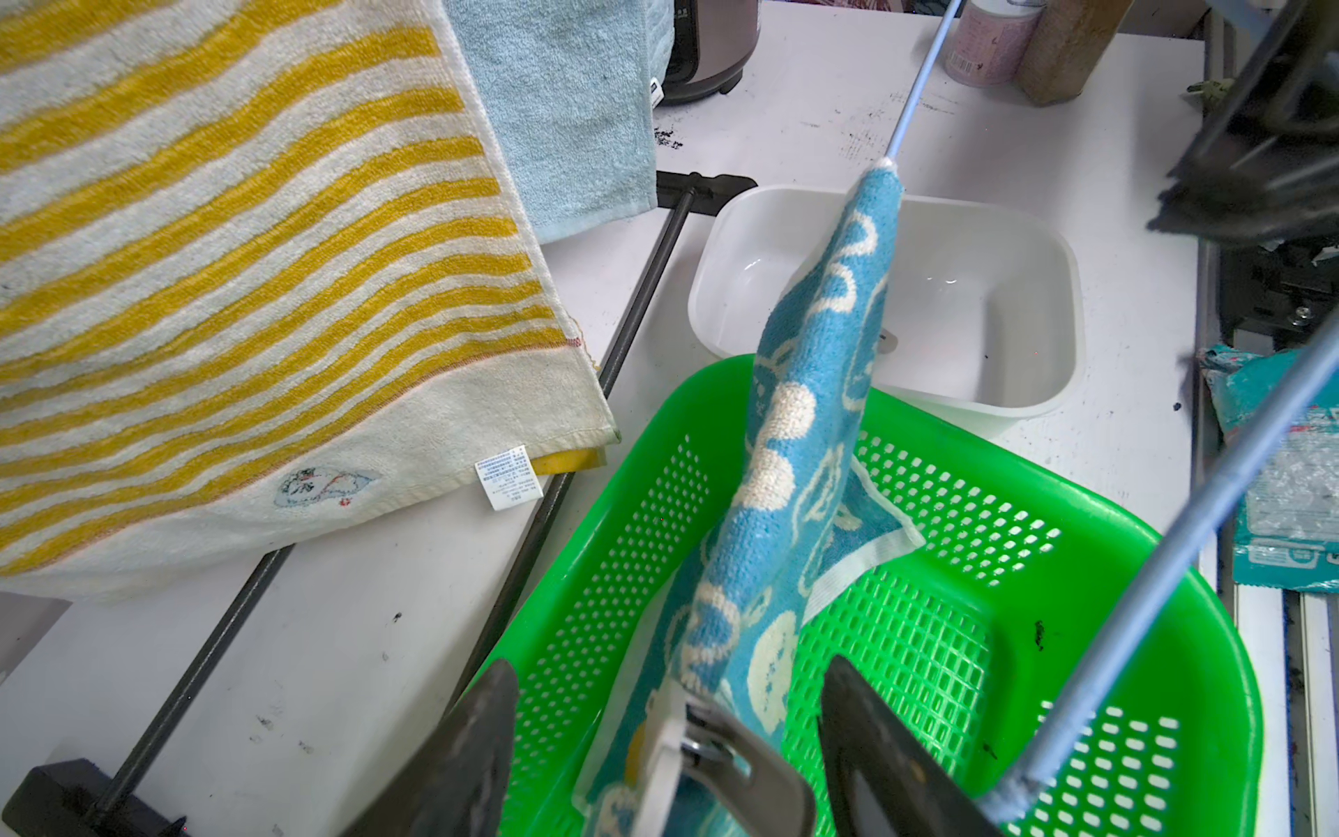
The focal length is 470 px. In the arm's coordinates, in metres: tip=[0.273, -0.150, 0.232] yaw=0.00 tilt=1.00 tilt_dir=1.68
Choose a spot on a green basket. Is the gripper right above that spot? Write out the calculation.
Green basket: at (969, 626)
Going straight down, the gripper lands at: (724, 689)
Error right in the image ≈ 0.147 m
Error up in the image ≈ 0.031 m
Image right, in the arm's axes = (cos(yaw), sin(yaw)) = (cos(0.00), sin(0.00)) = (1.000, 0.000)
Image up, in the arm's axes = (-sin(yaw), cos(yaw)) = (0.000, 1.000)
Move = error right × image right + error up × image up = 0.147 × (1.000, 0.000) + 0.031 × (0.000, 1.000) = (0.147, 0.031) m
New position = tip + move = (0.273, -0.150) + (0.147, 0.031) = (0.420, -0.119) m
Distance to move = √(0.147² + 0.031²) = 0.150 m
Lined up (within 0.02 m)? 0.150 ≥ 0.02, so no
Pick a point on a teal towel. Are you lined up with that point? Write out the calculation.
Teal towel: at (565, 62)
Going straight down, the gripper lands at: (724, 689)
Error right in the image ≈ -0.073 m
Error up in the image ≈ 0.329 m
Image right, in the arm's axes = (cos(yaw), sin(yaw)) = (cos(0.00), sin(0.00)) = (1.000, 0.000)
Image up, in the arm's axes = (-sin(yaw), cos(yaw)) = (0.000, 1.000)
Move = error right × image right + error up × image up = -0.073 × (1.000, 0.000) + 0.329 × (0.000, 1.000) = (-0.073, 0.329) m
New position = tip + move = (0.273, -0.150) + (-0.073, 0.329) = (0.200, 0.179) m
Distance to move = √((-0.073)² + 0.329²) = 0.337 m
Lined up (within 0.02 m)? 0.337 ≥ 0.02, so no
